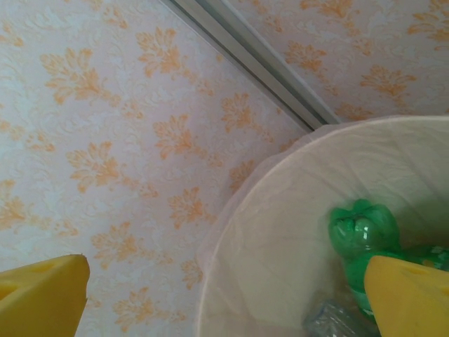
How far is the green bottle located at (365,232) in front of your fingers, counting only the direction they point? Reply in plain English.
Projected onto the approach axis, the distance from the fingertips to the green bottle located at (365,232) comes to 13.0 centimetres.
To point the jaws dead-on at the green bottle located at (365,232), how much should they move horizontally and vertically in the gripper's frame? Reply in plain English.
The in-plane displacement from the gripper axis to the green bottle located at (365,232) amounts to 12.6 centimetres to the right and 9.1 centimetres down.
